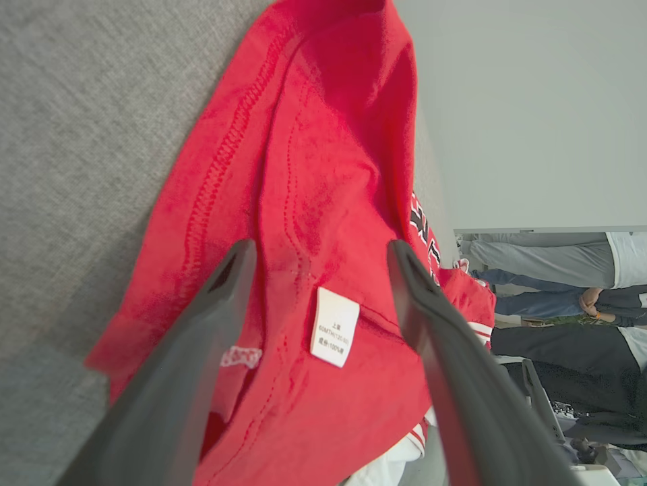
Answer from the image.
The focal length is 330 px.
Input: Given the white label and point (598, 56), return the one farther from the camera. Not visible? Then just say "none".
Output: Point (598, 56)
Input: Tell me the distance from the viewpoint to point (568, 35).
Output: Approximately 53.6 cm
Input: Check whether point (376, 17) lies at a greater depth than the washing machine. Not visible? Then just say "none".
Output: none
